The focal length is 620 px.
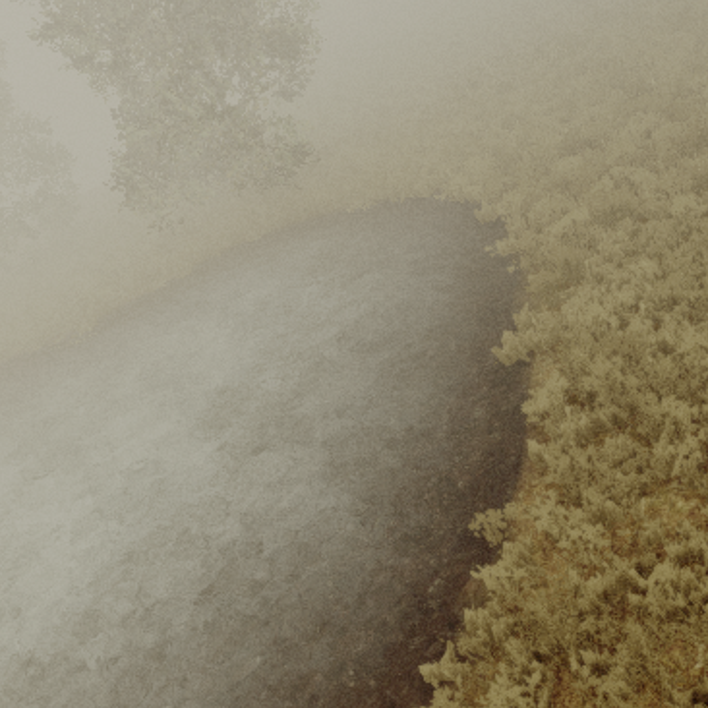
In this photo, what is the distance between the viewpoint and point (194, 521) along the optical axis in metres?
8.80

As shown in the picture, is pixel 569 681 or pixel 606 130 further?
pixel 606 130

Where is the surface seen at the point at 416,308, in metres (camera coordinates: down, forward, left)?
(-0.80, 10.83, -1.14)

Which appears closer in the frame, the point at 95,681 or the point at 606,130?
the point at 95,681

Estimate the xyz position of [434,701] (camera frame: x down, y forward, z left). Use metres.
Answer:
(2.64, 4.72, -0.63)

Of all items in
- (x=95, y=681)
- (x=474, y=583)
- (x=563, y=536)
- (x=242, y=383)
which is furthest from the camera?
(x=242, y=383)

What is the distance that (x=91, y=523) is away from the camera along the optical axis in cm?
997

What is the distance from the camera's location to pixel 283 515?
8.02 m

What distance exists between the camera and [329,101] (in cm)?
2961

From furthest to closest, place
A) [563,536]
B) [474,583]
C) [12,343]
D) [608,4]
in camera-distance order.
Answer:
[608,4], [12,343], [474,583], [563,536]

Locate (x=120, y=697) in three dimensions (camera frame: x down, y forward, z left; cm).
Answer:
(365, 685, 244)

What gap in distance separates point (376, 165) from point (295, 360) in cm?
842

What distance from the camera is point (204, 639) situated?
22.8 feet

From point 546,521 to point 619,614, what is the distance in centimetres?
95

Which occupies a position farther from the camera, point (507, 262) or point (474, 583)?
point (507, 262)

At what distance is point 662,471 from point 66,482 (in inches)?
389

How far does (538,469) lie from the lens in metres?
6.64

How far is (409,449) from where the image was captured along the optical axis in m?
7.91

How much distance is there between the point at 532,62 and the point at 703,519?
1779cm

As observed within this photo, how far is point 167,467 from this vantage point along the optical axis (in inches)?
406

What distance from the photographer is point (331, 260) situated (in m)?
14.5

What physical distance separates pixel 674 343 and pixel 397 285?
5986 mm

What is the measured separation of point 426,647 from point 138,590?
4247 mm
